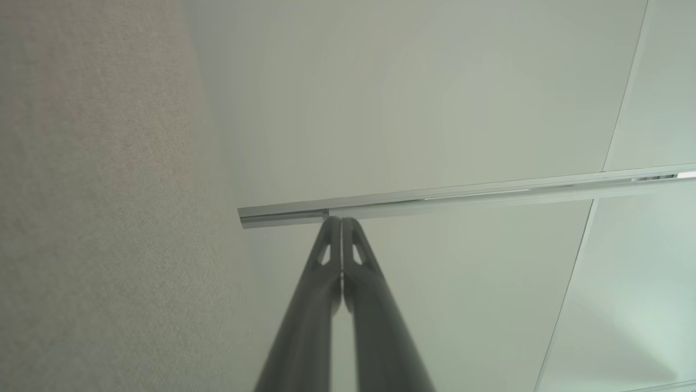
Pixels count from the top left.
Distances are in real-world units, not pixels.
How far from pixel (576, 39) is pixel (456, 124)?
The estimated distance from pixel (576, 39) to pixel (456, 124) is 29.0 centimeters.

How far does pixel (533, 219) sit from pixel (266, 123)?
A string stretched from pixel (266, 123) to pixel (533, 219) would measure 71.7 centimeters.

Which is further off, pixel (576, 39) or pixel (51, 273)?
In terms of distance to the camera, between pixel (576, 39) and pixel (51, 273) the larger belongs to pixel (576, 39).

